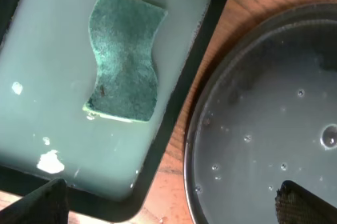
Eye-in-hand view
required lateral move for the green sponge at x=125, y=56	Left
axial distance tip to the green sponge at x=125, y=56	16.7 centimeters
